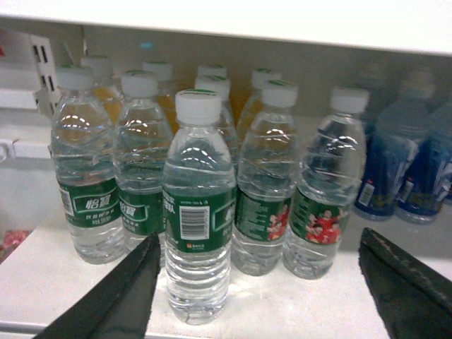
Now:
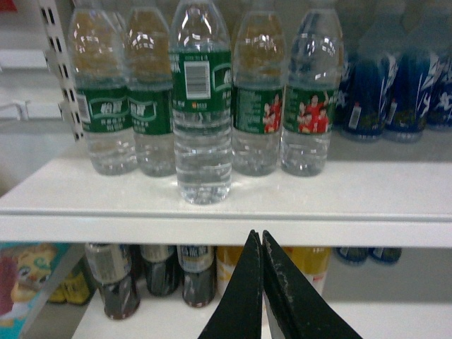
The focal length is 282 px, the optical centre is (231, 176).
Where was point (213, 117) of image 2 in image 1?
[210, 254]
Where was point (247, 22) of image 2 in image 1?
[258, 127]
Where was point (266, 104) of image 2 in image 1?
[272, 215]
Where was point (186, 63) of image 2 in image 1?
[181, 207]
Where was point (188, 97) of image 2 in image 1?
[182, 238]
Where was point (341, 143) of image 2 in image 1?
[349, 220]
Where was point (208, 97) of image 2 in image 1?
[206, 238]
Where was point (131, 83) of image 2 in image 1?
[121, 184]
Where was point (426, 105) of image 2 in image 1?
[445, 190]
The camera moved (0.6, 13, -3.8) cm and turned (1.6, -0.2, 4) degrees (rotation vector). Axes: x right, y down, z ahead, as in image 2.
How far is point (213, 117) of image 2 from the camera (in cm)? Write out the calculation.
Same point in image 1: (210, 254)
Lens distortion: small
Corrected for the turn = (210, 254) rotated by (-1.6, 0.2, -4) degrees = (217, 264)
Shift in y = 264 - 117 = 147 px
Pixels from centre = 264 - 176 = 88 px
Depth = (focal length * move down - pixels from centre * move ahead) / shift = (282 * 13 - 88 * (-3.8)) / 147 = (3666 - (-334.4)) / 147 = 4000.4 / 147 = 27.2 cm
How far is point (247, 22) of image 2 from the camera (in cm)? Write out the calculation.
Same point in image 1: (258, 127)
Lens distortion: small
Corrected for the turn = (258, 127) rotated by (-1.6, 0.2, -4) degrees = (256, 133)
Shift in y = 133 - 22 = 111 px
Pixels from centre = 133 - 176 = -43 px
Depth = (focal length * move down - pixels from centre * move ahead) / shift = (282 * 13 - (-43) * (-3.8)) / 111 = (3666 - 163.4) / 111 = 3502.6 / 111 = 31.6 cm
